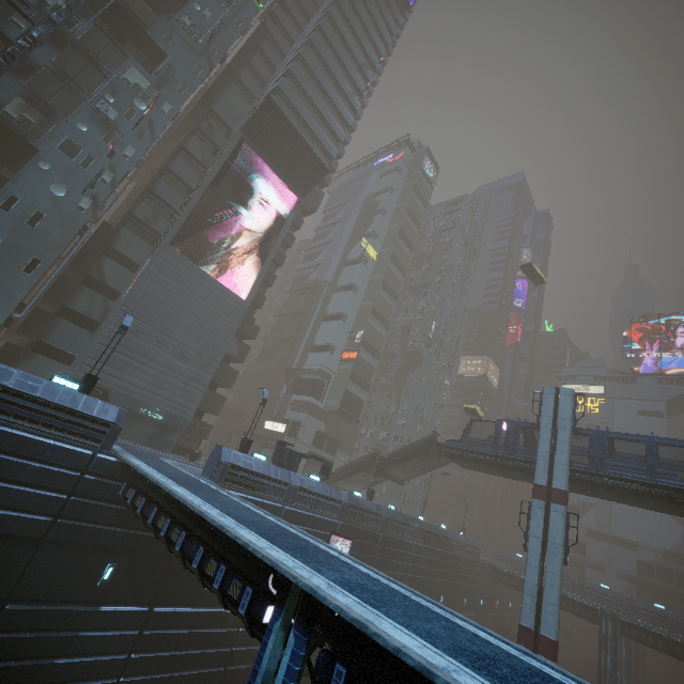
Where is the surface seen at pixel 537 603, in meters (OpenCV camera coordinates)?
(12.81, 17.17, 22.47)

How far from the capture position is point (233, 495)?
1706 centimetres

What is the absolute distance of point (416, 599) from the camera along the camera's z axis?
9.18 meters

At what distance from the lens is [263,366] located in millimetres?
63781

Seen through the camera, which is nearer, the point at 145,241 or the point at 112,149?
the point at 112,149

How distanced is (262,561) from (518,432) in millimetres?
27221

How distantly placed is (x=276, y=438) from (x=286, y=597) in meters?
45.2

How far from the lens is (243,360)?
3684 cm

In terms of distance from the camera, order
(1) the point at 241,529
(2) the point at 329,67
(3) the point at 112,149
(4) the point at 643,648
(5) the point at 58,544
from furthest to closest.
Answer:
(4) the point at 643,648, (2) the point at 329,67, (3) the point at 112,149, (5) the point at 58,544, (1) the point at 241,529

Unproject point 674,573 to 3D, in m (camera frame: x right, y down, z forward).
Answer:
(61.24, 42.56, 62.91)

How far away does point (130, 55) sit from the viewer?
30172 millimetres

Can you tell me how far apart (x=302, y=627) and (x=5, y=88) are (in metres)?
35.6

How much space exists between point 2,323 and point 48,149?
12883 millimetres

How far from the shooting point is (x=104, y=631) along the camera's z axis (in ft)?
51.4

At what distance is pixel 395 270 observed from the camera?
63.4 metres

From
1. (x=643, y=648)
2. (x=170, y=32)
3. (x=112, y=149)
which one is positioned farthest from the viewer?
(x=643, y=648)

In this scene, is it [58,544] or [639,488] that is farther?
[639,488]

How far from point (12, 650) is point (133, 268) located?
25434 mm

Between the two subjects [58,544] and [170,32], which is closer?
[58,544]

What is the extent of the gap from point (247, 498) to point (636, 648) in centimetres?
7422

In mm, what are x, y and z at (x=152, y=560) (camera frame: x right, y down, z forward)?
(-9594, 11054, 17297)

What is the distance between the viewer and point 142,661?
1662cm

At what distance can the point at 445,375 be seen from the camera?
228 ft
